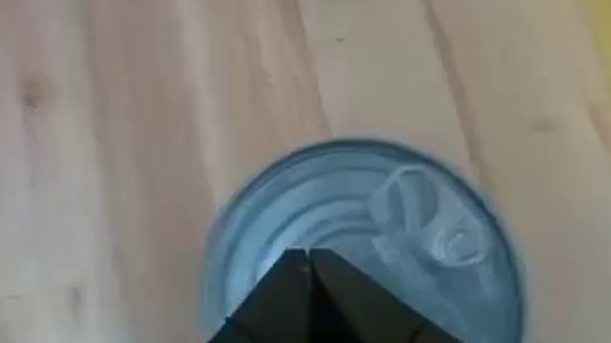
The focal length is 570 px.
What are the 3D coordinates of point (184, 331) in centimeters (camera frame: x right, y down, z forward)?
(-3.8, 5.0, 17.4)

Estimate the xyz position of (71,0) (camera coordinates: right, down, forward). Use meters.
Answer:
(-0.085, -0.062, 0.200)

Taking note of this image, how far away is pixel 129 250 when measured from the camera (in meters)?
0.179

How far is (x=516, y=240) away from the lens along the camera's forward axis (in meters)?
0.184

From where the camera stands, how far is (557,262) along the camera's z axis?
18.3 centimetres

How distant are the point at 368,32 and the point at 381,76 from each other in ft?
0.055

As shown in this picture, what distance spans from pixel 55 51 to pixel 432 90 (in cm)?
13.1

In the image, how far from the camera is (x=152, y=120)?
0.190m

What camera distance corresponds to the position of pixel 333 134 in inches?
7.49

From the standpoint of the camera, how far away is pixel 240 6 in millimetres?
201

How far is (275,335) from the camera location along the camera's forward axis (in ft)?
0.230

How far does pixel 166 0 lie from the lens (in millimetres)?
201

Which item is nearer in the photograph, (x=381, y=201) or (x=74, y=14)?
(x=381, y=201)

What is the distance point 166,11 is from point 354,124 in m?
0.078

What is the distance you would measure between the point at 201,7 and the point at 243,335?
0.155m

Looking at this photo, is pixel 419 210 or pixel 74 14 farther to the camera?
pixel 74 14

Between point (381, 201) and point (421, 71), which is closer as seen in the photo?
point (381, 201)

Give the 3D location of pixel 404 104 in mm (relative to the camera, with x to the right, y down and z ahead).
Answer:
(33, -22, 194)

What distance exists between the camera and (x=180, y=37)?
0.649 ft

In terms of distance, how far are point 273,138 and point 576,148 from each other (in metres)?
0.099
